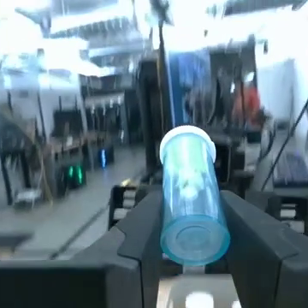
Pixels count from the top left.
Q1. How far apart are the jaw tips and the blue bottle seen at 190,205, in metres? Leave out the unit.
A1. 0.023

